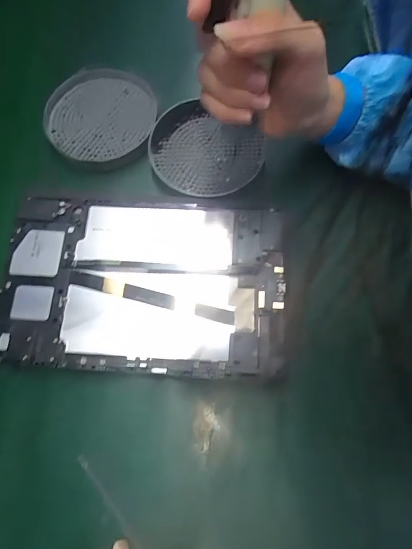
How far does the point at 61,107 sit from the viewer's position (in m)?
0.392

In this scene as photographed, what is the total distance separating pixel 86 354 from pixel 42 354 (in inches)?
1.37

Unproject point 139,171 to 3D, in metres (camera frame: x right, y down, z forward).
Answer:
(-0.066, -0.102, 0.364)

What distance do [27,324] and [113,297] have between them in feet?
0.237

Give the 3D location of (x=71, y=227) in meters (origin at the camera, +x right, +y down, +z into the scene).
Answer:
(-0.120, -0.042, 0.329)

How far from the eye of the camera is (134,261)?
31.0 cm

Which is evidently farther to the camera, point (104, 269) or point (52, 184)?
point (52, 184)

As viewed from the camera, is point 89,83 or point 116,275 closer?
point 116,275

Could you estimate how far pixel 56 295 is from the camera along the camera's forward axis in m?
0.309

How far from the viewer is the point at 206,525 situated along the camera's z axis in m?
0.297

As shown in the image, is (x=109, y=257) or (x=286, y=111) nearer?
(x=286, y=111)

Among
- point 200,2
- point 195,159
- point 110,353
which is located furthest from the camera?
point 195,159

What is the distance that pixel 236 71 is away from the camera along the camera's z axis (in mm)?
227

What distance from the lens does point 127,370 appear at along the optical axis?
292 mm

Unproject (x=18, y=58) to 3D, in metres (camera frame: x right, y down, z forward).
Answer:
(-0.266, -0.306, 0.518)

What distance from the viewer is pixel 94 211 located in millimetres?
331

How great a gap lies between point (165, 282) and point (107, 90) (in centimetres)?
22.9

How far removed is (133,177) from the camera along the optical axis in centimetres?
36.5

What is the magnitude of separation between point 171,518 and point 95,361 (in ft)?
0.456

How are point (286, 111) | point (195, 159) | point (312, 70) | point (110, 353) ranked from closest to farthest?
1. point (312, 70)
2. point (286, 111)
3. point (110, 353)
4. point (195, 159)

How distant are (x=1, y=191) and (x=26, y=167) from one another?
3.8 centimetres

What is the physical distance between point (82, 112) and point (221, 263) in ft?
0.758

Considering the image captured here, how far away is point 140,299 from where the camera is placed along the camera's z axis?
309 mm
